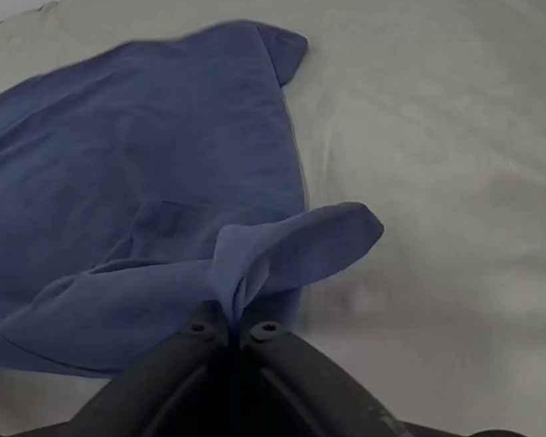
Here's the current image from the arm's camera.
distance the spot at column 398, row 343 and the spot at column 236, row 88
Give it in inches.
10.2 inches
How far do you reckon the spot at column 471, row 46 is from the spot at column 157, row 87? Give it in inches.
13.0 inches
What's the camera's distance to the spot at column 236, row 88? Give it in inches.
13.3 inches
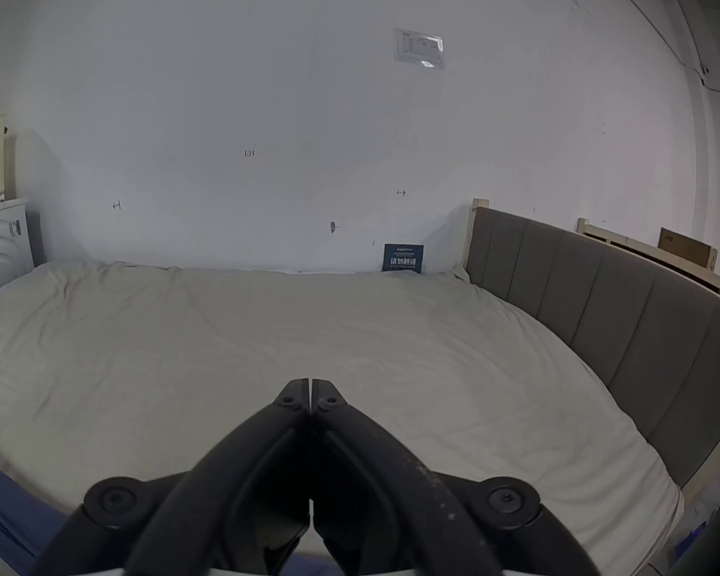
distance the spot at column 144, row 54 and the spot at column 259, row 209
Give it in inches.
35.9 inches
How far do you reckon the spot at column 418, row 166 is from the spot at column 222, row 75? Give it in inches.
34.8 inches
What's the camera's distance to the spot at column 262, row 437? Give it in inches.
2.8 inches
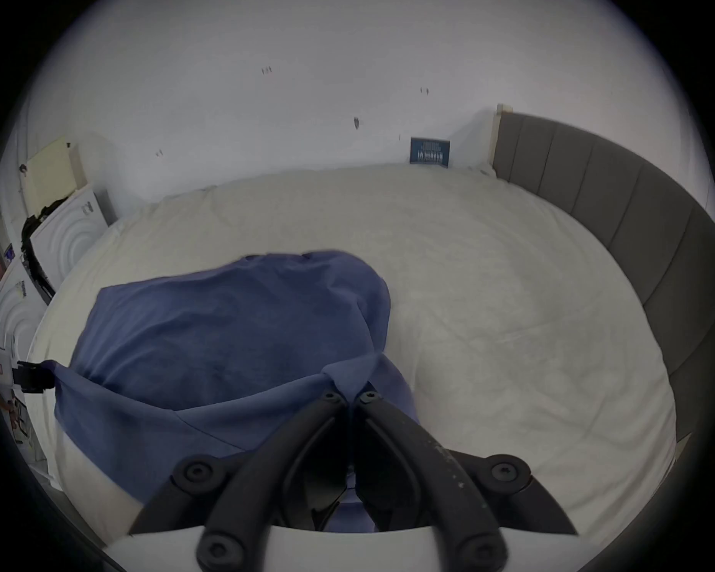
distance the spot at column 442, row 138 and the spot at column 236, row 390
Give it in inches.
41.2 inches
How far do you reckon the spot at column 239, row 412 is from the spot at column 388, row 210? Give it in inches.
16.5 inches
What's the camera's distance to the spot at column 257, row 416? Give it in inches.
5.5 inches
